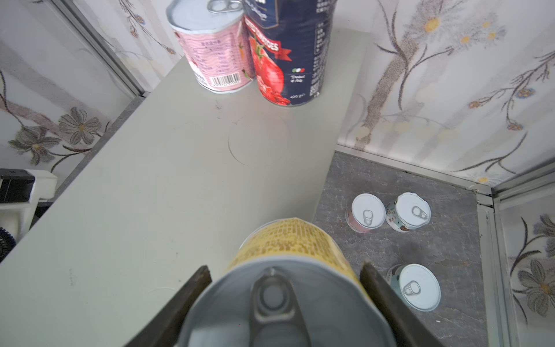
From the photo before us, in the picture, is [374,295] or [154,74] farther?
[154,74]

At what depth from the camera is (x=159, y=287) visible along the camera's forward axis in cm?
13.8

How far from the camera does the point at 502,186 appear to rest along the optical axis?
1.701 ft

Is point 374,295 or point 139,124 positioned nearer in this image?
point 374,295

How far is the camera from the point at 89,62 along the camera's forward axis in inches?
23.11

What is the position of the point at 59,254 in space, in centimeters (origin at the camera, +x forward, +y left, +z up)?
(14.9, 17.2, -6.3)

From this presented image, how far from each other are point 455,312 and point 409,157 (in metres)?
0.35

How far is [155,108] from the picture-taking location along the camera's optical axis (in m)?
0.21

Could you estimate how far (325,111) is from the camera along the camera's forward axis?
20.0 centimetres

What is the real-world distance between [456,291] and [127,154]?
0.63 m

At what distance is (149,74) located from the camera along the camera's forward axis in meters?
0.65

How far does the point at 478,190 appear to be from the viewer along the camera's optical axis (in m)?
0.54

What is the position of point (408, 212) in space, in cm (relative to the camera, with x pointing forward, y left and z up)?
(44.1, -27.6, -9.8)

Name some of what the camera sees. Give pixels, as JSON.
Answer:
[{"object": "yellow can", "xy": [288, 246]}]

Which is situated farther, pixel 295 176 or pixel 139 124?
pixel 139 124

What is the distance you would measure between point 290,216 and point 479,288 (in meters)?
0.55

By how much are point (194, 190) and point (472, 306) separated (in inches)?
23.35

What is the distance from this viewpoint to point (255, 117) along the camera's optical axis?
200 mm
